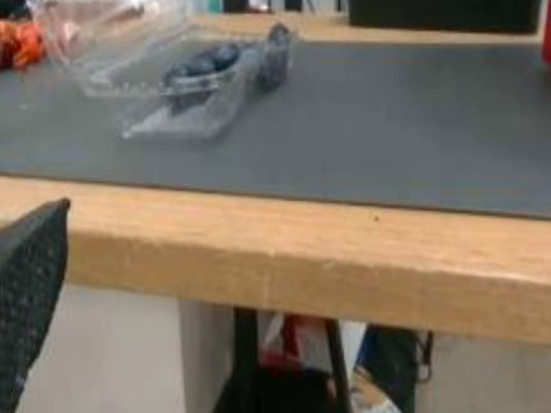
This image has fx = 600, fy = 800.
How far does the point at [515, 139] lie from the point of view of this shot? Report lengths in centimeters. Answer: 36.9
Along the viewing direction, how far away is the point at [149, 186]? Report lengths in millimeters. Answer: 320
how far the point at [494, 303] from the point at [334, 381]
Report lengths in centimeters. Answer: 111.9
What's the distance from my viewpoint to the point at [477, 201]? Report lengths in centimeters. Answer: 29.2
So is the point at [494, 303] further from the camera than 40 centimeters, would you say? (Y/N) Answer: N.
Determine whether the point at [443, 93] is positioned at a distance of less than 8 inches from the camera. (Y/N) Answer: N.
